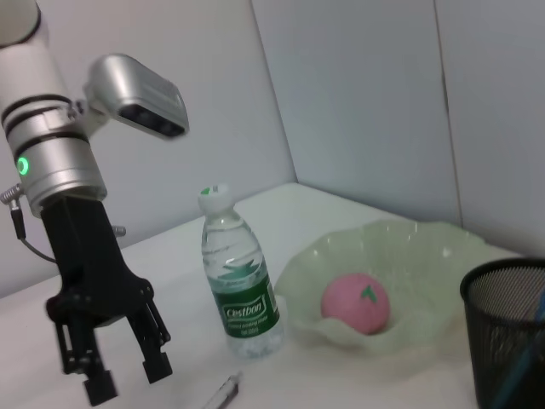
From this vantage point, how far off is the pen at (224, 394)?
47.1 centimeters
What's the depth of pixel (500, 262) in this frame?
39.0 centimeters
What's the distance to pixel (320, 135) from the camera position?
89.3 centimeters
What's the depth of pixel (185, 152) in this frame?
93.7 centimeters
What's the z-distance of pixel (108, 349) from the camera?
60.5 centimeters
